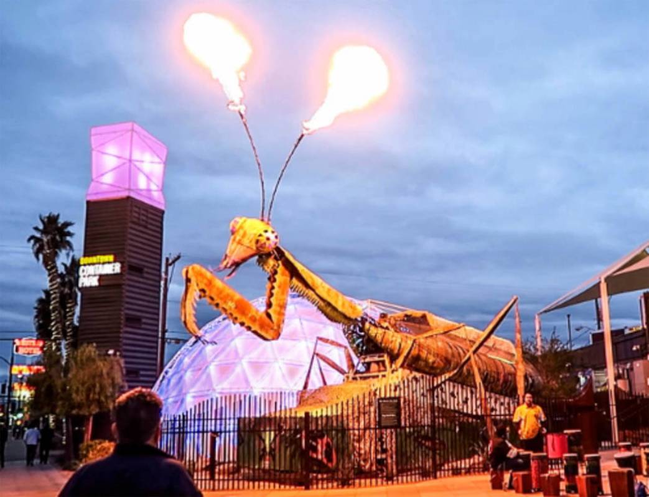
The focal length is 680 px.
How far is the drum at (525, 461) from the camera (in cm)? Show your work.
Endpoints: (525, 450), (524, 470)
True size: about 36.3 cm
Size in the image = sqrt((525 - 524)^2 + (470 - 450)^2) = 20 px
Depth = focal length * true size / size in the image = 680 * 36.3 / 20 = 1234.2 cm
